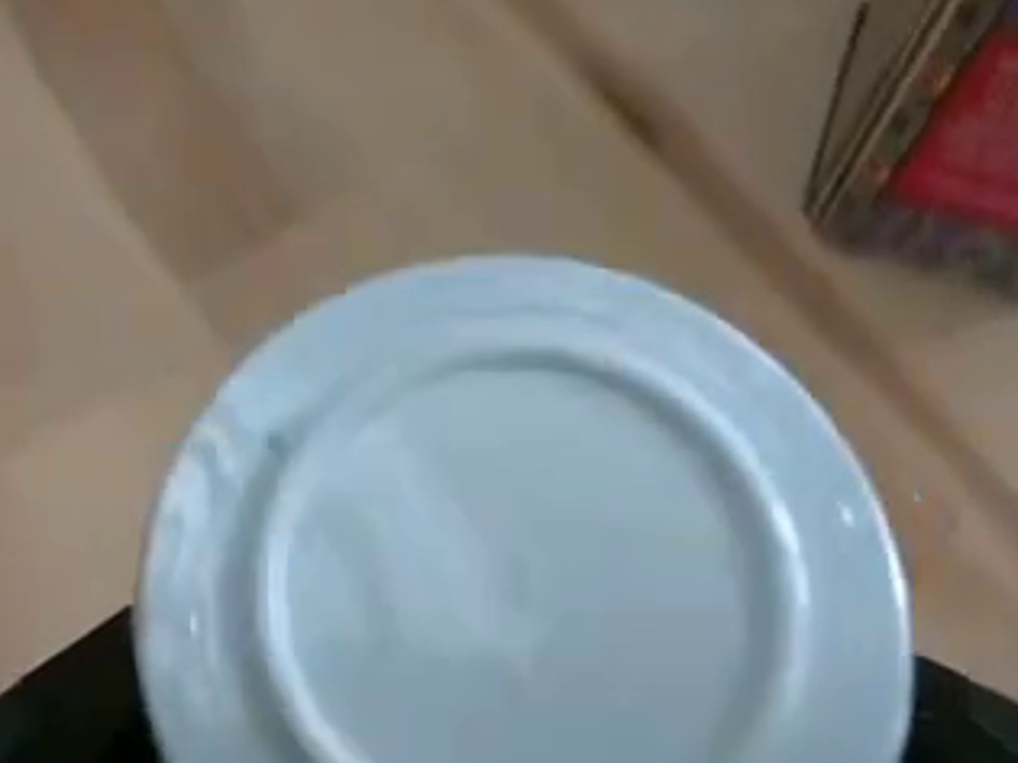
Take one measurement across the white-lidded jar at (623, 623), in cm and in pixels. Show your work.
True size: about 5.0 cm
Edge pixels: (137, 623), (909, 623)
Size in pixels = 909 - 137 = 772 px
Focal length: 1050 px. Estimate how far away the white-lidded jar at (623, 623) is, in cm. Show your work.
Depth = focal length * true size / size in pixels = 1050 * 5.0 / 772 = 6.8 cm
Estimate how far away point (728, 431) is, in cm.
6.9
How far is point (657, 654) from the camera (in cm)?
6.5
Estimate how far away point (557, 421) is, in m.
0.070
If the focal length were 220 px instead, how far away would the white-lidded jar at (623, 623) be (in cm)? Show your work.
Depth = focal length * true size / size in pixels = 220 * 5.0 / 772 = 1.4 cm
